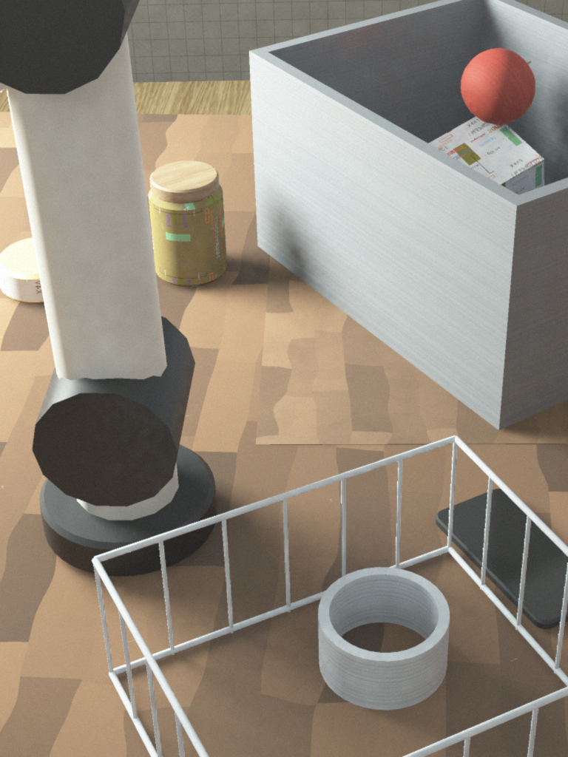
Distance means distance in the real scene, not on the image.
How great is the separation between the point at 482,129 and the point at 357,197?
20.3 centimetres

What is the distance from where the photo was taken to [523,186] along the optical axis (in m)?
1.357

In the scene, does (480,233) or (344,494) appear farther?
(480,233)

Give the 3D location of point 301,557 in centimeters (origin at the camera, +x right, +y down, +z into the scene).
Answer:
(1.4, 13.9, 105.8)

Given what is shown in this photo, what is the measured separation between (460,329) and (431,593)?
30.4 centimetres

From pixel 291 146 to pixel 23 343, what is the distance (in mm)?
325

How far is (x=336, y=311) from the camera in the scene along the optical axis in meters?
1.349

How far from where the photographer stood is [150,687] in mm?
842

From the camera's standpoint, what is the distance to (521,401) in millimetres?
1181

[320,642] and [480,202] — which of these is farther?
[480,202]

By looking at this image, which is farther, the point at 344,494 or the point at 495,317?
the point at 495,317

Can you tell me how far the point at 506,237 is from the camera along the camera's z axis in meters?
1.081

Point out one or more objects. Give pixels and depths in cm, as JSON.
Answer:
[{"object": "jar", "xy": [188, 223], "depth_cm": 134.7}]

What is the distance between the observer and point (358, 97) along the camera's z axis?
4.665 feet

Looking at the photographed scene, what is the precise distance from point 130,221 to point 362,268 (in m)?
0.414

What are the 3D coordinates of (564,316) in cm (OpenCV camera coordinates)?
(24.0, -5.3, 115.6)

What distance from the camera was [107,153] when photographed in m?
0.877

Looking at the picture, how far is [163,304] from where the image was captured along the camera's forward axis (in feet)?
4.492
